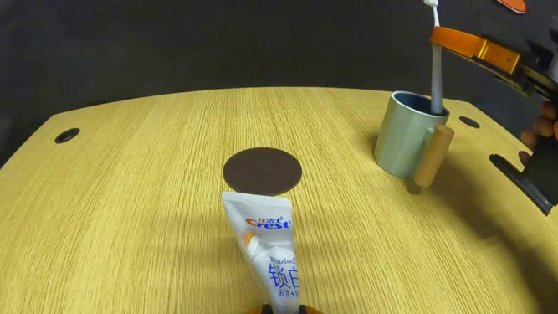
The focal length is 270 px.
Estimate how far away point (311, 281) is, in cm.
21.9
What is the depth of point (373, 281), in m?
0.218
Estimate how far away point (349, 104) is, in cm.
53.4
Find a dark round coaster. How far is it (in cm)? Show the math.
Position in the image: (263, 170)
Edges: (223, 171), (301, 171)
Size in the image = 301 - 223 = 78 px
True size ~ 9.9 cm
Distance from the camera = focal length * true size / size in the image = 270 * 9.9 / 78 = 34.3 cm
